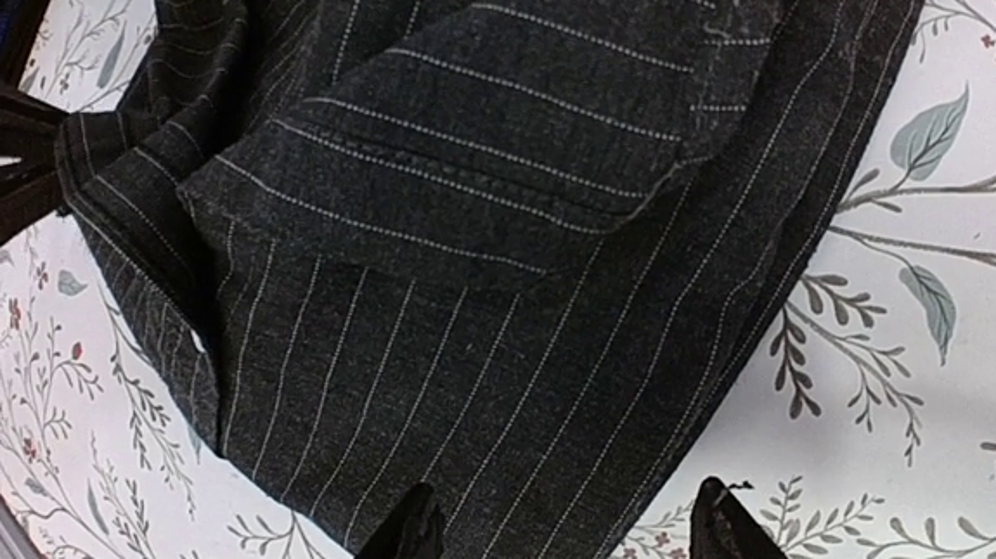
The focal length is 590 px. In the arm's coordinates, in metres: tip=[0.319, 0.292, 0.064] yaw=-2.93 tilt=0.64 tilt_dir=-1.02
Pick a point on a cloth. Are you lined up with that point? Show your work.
Cloth: pixel (478, 149)
Going straight down, the gripper lands at: (602, 456)
Offset right in the picture ~ -0.011 m
Offset up in the picture ~ 0.062 m
Picture right, in the arm's axes = (cos(yaw), sin(yaw)) = (cos(-2.93), sin(-2.93)) = (-0.978, -0.210)
Picture up, in the arm's axes = (-sin(yaw), cos(yaw)) = (0.210, -0.978)
Move = offset right * picture right + offset up * picture up = -0.011 * (-0.978, -0.210) + 0.062 * (0.210, -0.978) = (0.024, -0.058) m
Goal = tip + move = (0.319, 0.292) + (0.024, -0.058) = (0.343, 0.234) m
Distance to move = sqrt(0.024**2 + (-0.058)**2) = 0.063 m
Lined up (within 0.02 m)? 0.063 >= 0.02, so no
